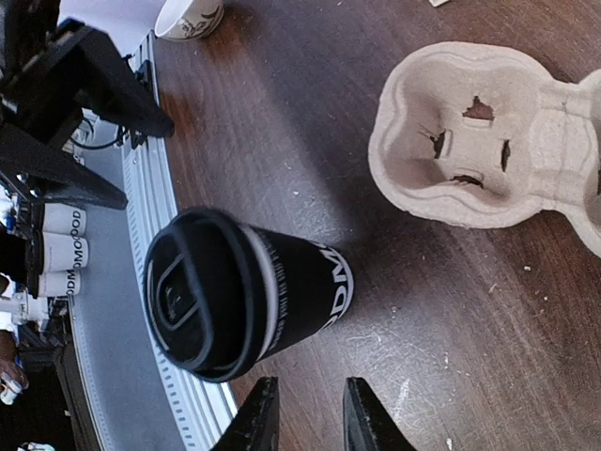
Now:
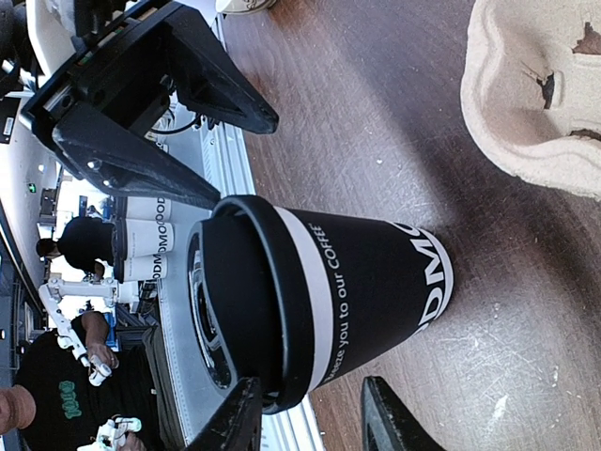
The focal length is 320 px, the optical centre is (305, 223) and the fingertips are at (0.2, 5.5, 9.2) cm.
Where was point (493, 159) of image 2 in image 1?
[389, 198]
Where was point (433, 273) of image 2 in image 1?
[338, 274]
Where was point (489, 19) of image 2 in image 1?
[398, 90]
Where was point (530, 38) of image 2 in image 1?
[429, 104]
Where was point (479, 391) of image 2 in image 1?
[385, 377]
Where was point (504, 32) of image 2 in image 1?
[409, 101]
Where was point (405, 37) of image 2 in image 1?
[327, 88]
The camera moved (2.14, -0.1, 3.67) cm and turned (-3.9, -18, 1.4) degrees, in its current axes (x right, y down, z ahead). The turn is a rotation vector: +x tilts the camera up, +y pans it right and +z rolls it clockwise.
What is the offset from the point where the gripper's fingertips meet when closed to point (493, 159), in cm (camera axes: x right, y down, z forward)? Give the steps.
In image 1: (389, 198)
Lens distortion: too large to triangulate
Estimated depth ~ 10.8 cm
Right of the camera ~ 7.4 cm
Down from the camera ~ -2.5 cm
From the fingertips = (right, down, depth) - fingertips = (7.4, -2.5, 10.8) - (0.2, 5.5, 9.2) = (7.2, -8.0, 1.6) cm
Between the fingers? no
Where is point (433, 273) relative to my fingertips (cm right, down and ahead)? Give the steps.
In image 1: (338, 274)
Lens distortion: too large to triangulate
Estimated depth ~ 14.2 cm
Right of the camera ~ 6.1 cm
Down from the camera ~ 2.4 cm
From the fingertips = (right, down, depth) - fingertips = (6.1, 2.4, 14.2) - (0.2, 5.5, 9.2) = (5.9, -3.1, 5.0) cm
Between the fingers? no
